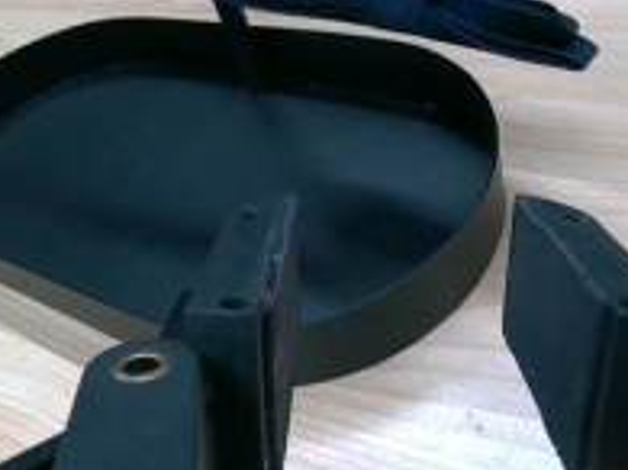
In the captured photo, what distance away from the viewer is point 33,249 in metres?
0.305

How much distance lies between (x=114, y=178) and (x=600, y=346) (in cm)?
28.3

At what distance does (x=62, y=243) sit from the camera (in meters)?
0.302

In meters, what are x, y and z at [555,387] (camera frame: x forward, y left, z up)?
(0.085, -0.030, -0.019)

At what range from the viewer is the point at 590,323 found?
75mm

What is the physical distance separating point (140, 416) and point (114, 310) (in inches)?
6.56

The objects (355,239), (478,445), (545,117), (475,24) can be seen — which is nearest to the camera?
(478,445)

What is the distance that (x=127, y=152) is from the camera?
1.106 ft

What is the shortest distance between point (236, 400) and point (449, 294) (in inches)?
5.94

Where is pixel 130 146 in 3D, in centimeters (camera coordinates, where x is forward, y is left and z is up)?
(34.1, 8.8, 4.3)

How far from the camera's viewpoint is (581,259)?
0.267ft

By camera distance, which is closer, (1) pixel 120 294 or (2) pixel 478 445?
(2) pixel 478 445

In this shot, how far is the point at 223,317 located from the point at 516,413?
0.146 metres

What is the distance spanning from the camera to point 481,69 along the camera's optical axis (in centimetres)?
31.2

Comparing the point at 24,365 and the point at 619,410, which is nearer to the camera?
the point at 619,410

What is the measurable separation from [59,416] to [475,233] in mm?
151

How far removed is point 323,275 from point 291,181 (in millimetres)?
56

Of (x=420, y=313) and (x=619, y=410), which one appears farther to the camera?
(x=420, y=313)

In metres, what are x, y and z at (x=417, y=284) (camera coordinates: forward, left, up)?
(0.203, -0.030, -0.015)

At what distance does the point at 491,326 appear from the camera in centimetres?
21.7

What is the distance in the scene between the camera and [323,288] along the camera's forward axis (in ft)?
0.803

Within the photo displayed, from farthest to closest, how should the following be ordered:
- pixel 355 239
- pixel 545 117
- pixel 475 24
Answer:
pixel 545 117 > pixel 355 239 > pixel 475 24

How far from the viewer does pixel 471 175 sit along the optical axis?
0.264 m
